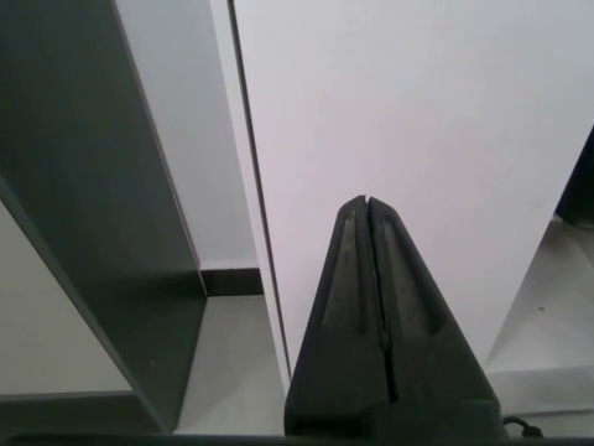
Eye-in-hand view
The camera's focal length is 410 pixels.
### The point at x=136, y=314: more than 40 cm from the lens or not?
yes

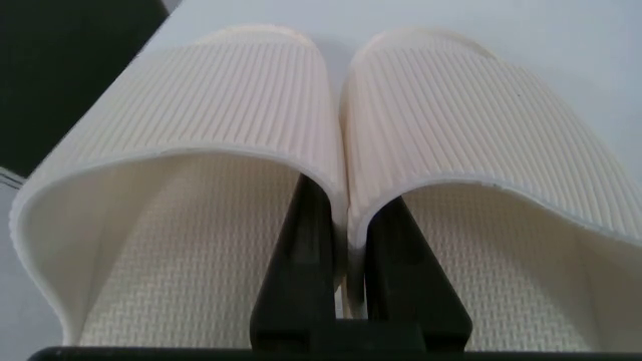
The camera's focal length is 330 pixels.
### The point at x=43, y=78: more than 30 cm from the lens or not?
yes

